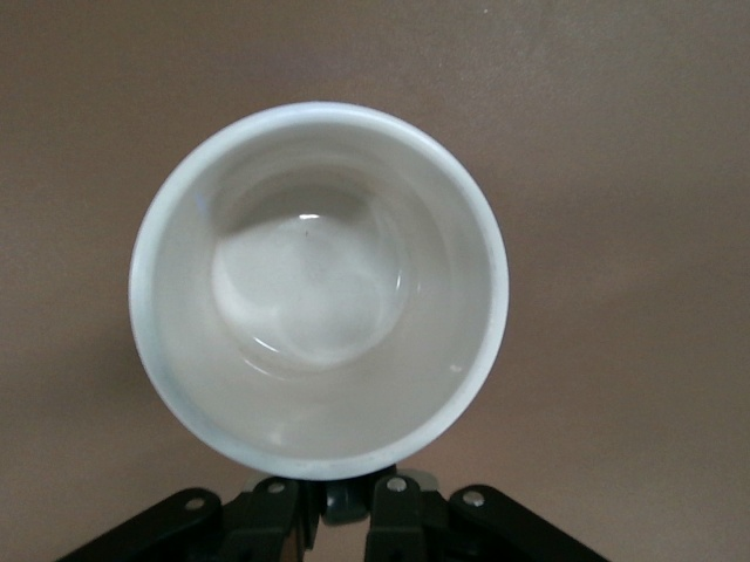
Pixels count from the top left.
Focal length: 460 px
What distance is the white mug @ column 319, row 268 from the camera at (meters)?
About 0.182 meters.
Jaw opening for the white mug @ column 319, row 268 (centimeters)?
Just about 9.9 centimeters.
